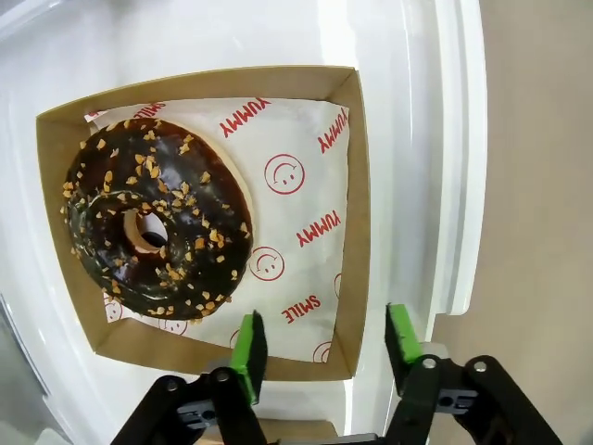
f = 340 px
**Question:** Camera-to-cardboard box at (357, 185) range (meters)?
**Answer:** Somewhere near 0.131m.

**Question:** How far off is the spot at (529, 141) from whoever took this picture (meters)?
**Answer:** Approximately 0.137m.

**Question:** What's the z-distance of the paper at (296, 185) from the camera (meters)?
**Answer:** It's roughly 0.148m from the lens.

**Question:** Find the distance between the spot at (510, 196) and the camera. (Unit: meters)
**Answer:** Estimated at 0.147m.

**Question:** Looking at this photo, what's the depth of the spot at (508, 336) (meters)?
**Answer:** 0.175m, roughly.

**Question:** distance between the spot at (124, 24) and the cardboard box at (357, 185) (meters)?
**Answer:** Around 0.133m, point to point.

